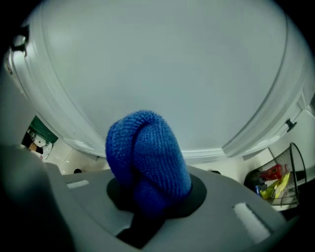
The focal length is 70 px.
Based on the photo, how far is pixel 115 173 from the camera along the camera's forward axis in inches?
1.85

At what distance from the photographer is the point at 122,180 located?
0.159 feet
